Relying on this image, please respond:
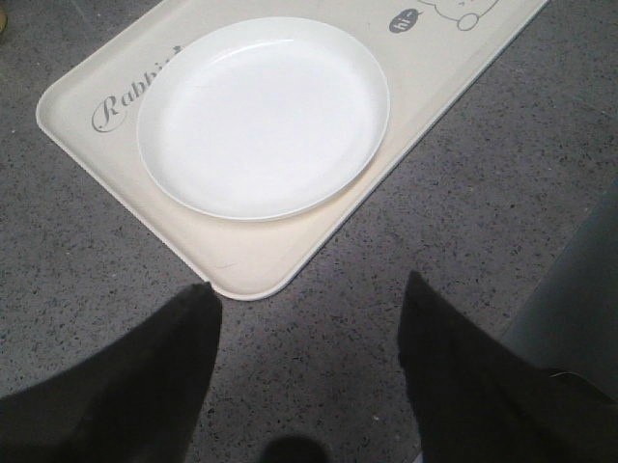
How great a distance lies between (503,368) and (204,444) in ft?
0.747

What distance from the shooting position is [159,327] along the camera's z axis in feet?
0.303

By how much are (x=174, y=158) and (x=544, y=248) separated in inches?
10.15

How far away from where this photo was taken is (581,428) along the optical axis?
64 mm

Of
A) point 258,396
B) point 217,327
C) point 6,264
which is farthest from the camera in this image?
point 6,264

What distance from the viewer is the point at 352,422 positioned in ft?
0.847

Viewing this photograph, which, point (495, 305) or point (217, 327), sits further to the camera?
point (495, 305)

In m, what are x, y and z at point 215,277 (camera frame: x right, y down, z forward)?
(-0.061, 0.043, 0.305)

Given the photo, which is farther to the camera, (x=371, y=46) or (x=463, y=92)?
(x=371, y=46)

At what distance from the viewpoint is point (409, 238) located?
30.5 cm

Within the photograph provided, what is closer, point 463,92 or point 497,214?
point 497,214

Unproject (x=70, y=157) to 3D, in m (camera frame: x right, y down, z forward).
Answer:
(-0.187, -0.041, 0.372)

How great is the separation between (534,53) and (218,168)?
254 millimetres

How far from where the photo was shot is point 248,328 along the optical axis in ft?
0.951

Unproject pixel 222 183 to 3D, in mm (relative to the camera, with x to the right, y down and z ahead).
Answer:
(-62, -19, 338)

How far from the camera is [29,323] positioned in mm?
309

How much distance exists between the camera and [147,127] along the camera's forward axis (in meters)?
0.354

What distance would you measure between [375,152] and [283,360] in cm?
14.6

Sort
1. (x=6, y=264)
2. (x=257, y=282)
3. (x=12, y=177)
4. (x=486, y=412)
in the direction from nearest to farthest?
(x=486, y=412)
(x=257, y=282)
(x=6, y=264)
(x=12, y=177)

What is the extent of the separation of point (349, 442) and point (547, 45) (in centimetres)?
31.8

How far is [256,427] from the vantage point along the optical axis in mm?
263

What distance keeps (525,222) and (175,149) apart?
24.9 centimetres

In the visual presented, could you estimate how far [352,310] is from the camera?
28.8 centimetres
